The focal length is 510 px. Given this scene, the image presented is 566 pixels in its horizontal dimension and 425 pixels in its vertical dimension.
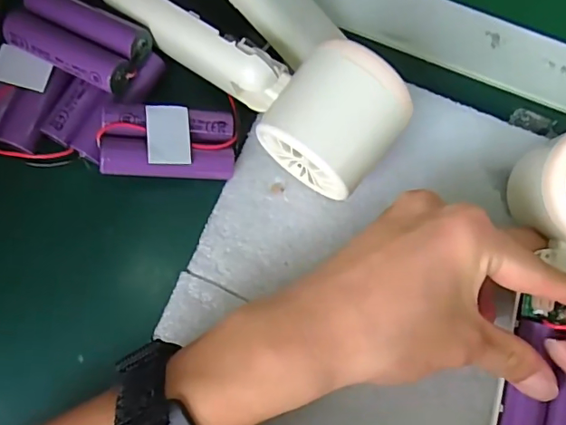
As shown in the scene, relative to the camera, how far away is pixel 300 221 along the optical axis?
0.264m

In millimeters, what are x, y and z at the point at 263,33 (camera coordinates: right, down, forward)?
(-10, -92, 266)

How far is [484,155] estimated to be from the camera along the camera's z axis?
0.898ft

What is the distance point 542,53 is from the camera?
0.297m

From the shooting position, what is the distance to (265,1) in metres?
0.268

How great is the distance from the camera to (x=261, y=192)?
0.267 meters

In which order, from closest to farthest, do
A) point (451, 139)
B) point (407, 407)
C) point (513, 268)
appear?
point (513, 268) < point (407, 407) < point (451, 139)

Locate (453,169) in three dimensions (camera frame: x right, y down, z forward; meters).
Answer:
(0.091, -0.023, 0.272)

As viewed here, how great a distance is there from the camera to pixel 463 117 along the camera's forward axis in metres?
0.277

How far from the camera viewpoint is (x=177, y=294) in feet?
0.839

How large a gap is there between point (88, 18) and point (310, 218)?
0.484 feet

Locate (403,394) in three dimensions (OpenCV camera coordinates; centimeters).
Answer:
(5.9, 8.9, 24.5)

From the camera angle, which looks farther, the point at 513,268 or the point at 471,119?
the point at 471,119

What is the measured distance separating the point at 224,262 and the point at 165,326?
0.141ft

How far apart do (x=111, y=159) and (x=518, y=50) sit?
23.5 centimetres

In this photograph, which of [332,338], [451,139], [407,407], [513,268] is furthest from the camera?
[451,139]

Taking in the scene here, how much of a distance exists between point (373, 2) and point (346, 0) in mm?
16

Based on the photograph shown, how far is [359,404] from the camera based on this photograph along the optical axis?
0.794 ft

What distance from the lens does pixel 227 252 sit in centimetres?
25.9

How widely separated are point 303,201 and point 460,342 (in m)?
0.106

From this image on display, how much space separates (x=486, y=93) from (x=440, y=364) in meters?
0.170

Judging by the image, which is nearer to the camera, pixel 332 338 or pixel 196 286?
pixel 332 338

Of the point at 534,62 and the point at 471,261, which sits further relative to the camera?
the point at 534,62
